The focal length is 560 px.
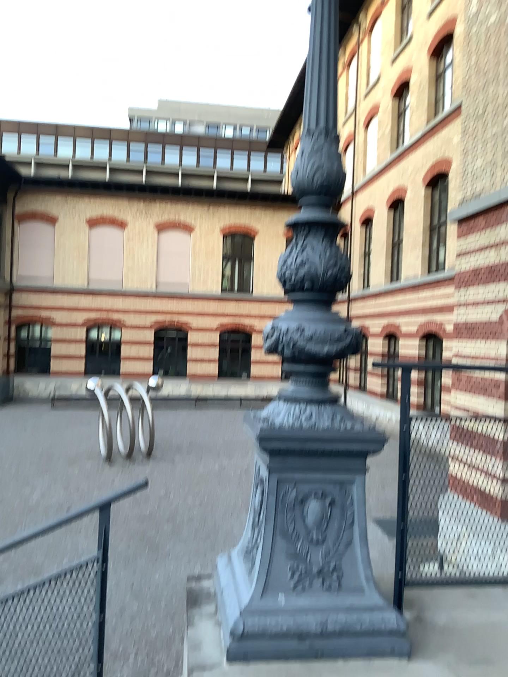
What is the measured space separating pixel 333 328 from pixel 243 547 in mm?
913

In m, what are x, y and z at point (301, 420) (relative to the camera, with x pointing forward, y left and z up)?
(1.97, -0.17, -0.31)

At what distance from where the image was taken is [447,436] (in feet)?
7.44

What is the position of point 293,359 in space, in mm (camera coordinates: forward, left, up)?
(2072, -150, -105)

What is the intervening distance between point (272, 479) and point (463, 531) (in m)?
0.86

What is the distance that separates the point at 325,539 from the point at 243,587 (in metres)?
0.34

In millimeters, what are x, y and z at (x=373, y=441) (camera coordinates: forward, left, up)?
(2014, -430, -396)

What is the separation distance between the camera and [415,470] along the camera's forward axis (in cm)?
225

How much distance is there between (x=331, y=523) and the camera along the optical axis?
201cm

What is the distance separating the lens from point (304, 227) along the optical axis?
2.14 metres

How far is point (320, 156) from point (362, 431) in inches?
41.1

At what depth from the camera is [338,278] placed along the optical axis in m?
2.11

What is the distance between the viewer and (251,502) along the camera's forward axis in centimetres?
221

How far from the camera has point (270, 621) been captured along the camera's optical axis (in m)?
1.87

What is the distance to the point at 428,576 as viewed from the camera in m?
2.28

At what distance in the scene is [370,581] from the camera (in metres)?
2.27
